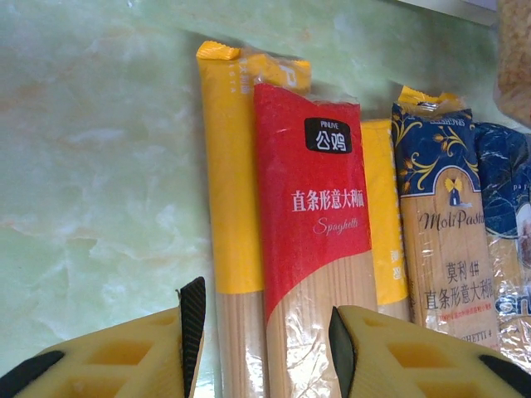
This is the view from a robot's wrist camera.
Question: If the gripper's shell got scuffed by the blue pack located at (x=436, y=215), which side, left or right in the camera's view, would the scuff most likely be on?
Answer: Right

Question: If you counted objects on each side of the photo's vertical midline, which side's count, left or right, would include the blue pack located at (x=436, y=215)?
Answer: Right

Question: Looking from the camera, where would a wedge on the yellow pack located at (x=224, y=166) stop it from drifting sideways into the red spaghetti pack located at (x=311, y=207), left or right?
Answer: Right

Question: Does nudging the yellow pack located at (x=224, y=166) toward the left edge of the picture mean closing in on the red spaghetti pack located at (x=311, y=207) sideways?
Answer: No

